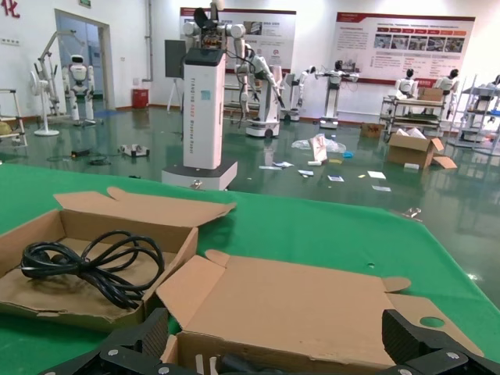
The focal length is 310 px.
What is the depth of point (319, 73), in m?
5.952
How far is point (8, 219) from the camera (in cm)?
57.6
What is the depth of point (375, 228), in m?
0.652
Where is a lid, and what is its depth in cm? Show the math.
Pixel: (400, 141)
Opposite edges: (390, 139), (428, 145)
Span in the image = √((428 − 390)² + (145 − 139)²) = 38 px
Physical span ≈ 51.0 cm
Depth = focal length × physical span / span in the image = 310 × 51.0 / 38 = 416.1 cm
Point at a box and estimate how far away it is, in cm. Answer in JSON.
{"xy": [169, 220], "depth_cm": 54.0}
